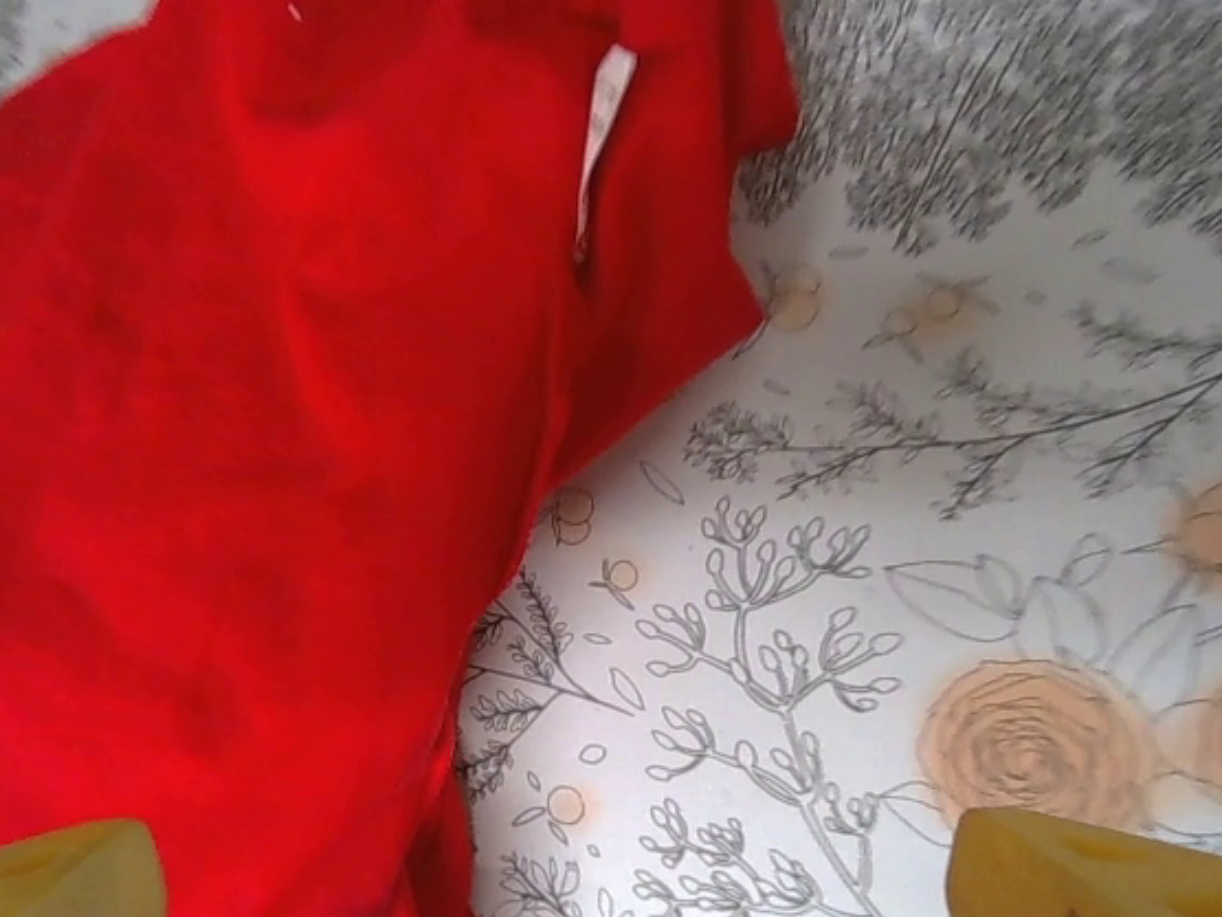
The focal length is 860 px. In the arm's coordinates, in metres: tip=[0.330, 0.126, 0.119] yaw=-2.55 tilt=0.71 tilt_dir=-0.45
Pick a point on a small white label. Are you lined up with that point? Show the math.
Small white label: pixel (605, 108)
Where the gripper would land if lowered straight down: (739, 759)
Error right in the image ~ -0.009 m
Error up in the image ~ 0.125 m
Image right, in the arm's axes = (cos(yaw), sin(yaw)) = (cos(-2.55), sin(-2.55)) = (-0.830, -0.558)
Image up, in the arm's axes = (-sin(yaw), cos(yaw)) = (0.558, -0.830)
Move = error right * image right + error up * image up = -0.009 * (-0.830, -0.558) + 0.125 * (0.558, -0.830) = (0.077, -0.099) m
New position = tip + move = (0.330, 0.126) + (0.077, -0.099) = (0.407, 0.027) m
Distance to move = sqrt(0.077**2 + (-0.099)**2) = 0.125 m
Lined up (within 0.02 m)? 0.125 >= 0.02, so no
